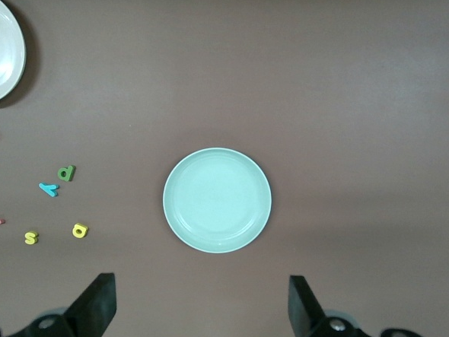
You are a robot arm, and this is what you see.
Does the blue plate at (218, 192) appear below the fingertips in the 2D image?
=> no
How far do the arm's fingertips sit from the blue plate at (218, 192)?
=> 0.395 m
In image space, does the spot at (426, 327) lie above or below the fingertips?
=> below
